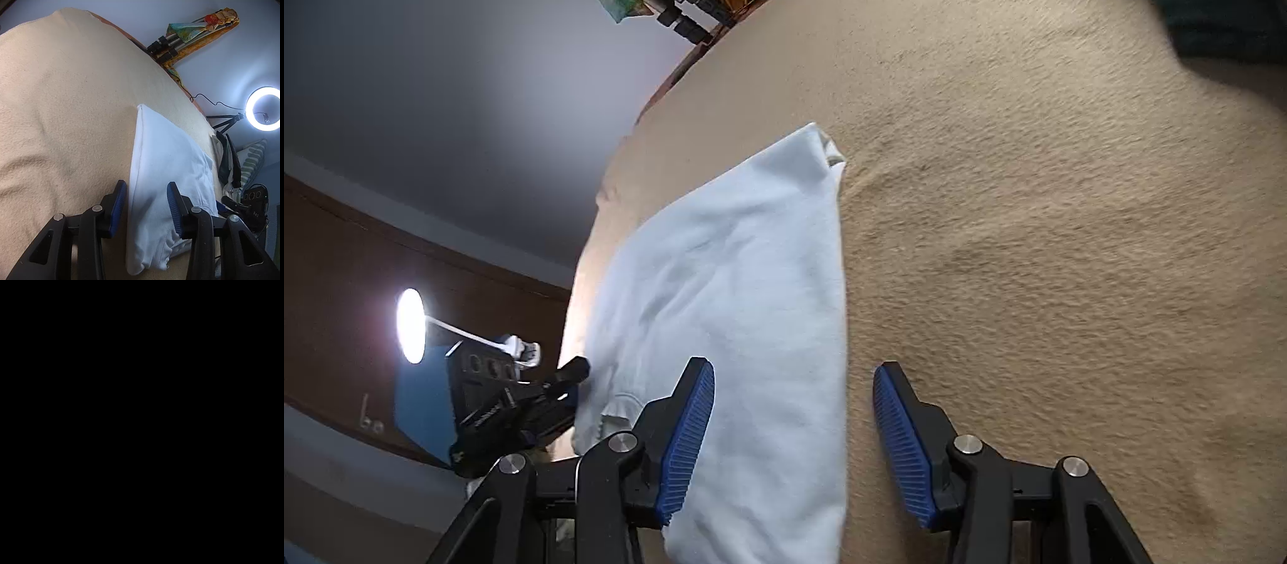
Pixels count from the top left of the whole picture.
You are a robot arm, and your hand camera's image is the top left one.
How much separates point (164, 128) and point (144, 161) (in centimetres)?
6.7

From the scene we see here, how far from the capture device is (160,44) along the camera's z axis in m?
0.33

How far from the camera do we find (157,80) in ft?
0.95

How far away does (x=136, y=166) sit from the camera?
135 mm

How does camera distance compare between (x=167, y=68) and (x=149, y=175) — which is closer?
(x=149, y=175)

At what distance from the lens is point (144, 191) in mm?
126

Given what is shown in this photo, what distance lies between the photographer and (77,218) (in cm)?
6.9

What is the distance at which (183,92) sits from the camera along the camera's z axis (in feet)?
1.46

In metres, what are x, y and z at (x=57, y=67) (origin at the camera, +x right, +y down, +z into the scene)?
(-0.094, -0.083, 0.111)

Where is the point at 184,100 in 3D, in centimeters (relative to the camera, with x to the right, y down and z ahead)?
(14.1, -12.7, 39.4)

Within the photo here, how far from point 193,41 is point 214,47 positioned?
0.385 feet

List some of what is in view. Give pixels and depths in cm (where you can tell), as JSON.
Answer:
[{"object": "beige blanket", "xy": [46, 107], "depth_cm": 9.4}, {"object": "white folded garment", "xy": [165, 172], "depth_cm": 15.5}, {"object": "folded tripod", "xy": [170, 46], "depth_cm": 32.9}, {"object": "lit ring light", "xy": [268, 108]}, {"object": "striped pillow", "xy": [251, 161], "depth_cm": 76.9}]

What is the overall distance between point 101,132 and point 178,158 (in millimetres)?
113

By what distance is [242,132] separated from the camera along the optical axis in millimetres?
721

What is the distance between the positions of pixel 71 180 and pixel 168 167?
11.6 cm

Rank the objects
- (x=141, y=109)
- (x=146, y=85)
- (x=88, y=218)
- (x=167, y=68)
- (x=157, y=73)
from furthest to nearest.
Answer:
(x=167, y=68), (x=157, y=73), (x=146, y=85), (x=141, y=109), (x=88, y=218)

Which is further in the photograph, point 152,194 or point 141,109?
point 141,109

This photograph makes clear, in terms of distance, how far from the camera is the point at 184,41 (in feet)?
0.98
